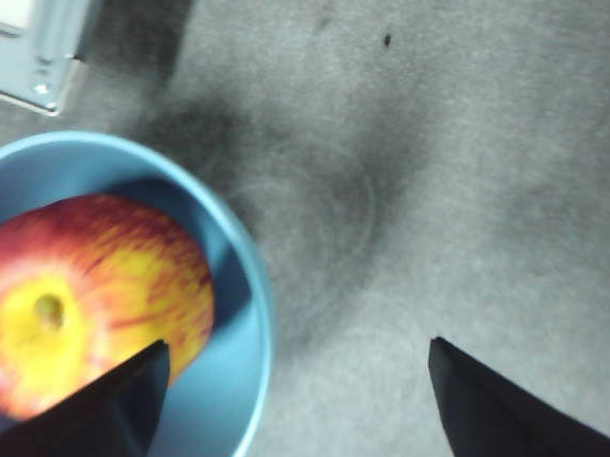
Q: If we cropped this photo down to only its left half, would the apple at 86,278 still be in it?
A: yes
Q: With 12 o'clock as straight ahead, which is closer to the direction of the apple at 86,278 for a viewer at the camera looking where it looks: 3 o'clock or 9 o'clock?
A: 9 o'clock
